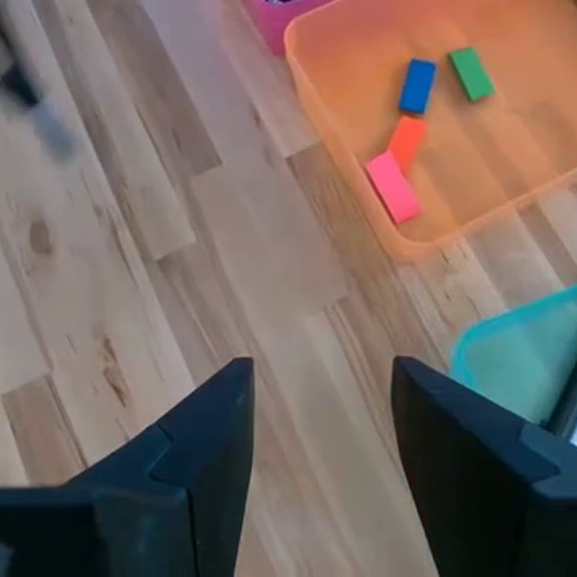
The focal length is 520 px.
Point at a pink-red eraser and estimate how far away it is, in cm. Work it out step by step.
Pixel: (383, 169)
Opposite edges: (375, 157), (410, 217)
Size in pixels = √((410 − 375)² + (217 − 157)²) = 69 px
Real size ≈ 5.1 cm
Depth = focal length × real size ÷ size in pixels = 520 × 5.1 ÷ 69 = 38.4 cm
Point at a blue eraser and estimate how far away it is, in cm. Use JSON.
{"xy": [419, 85], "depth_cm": 40.6}
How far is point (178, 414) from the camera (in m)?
0.08
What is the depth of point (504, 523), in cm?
6.5
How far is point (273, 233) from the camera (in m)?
0.39
